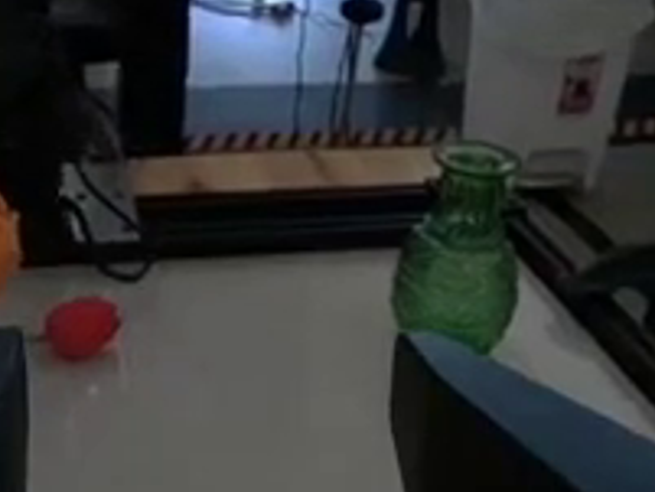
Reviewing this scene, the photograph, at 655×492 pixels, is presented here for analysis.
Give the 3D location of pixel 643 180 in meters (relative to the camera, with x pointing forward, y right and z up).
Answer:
(3.036, 0.820, 0.180)

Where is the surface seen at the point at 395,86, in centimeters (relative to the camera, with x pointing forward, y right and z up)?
(346.4, 20.2, 51.2)

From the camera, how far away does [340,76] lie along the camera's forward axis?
11.347ft

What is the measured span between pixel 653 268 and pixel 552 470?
70.9 centimetres

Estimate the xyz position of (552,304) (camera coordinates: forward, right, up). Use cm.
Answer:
(76.6, 14.7, -3.9)

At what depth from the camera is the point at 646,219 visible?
2.815 meters

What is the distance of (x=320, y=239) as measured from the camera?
2.637 ft

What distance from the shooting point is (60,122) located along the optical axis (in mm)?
687

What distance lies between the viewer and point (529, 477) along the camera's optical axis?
0.272 ft

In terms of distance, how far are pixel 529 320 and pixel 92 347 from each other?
0.963ft

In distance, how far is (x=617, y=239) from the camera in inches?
106.58

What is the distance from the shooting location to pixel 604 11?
2.614 m

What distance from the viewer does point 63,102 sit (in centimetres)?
68.4

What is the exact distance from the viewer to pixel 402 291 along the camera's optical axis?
2.201ft

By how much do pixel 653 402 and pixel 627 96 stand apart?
298.3 centimetres
